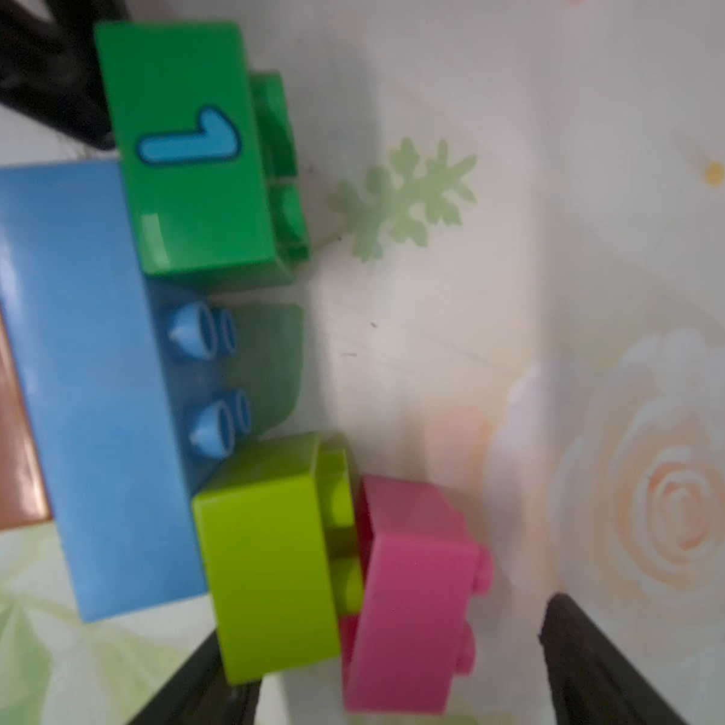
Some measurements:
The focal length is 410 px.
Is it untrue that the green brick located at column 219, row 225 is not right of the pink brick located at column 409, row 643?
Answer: no
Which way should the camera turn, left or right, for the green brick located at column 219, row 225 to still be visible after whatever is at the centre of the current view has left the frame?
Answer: left
